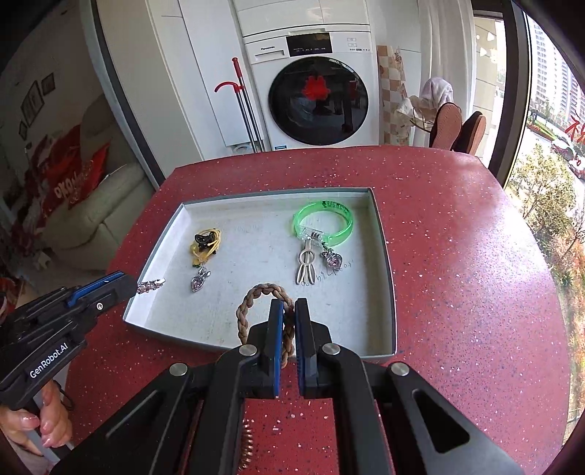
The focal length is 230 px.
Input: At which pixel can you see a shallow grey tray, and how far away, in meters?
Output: (x=384, y=263), 0.209m
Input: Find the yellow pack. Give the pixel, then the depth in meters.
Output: No yellow pack in view, so I can't say.
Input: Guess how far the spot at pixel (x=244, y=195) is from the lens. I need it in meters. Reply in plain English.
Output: Close to 0.312m.
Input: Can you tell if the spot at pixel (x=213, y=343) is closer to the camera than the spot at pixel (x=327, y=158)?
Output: Yes.
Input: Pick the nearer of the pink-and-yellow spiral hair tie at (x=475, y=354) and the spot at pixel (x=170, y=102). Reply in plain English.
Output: The camera can't see the pink-and-yellow spiral hair tie from here.
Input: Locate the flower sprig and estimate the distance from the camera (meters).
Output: The camera can't see the flower sprig from here.
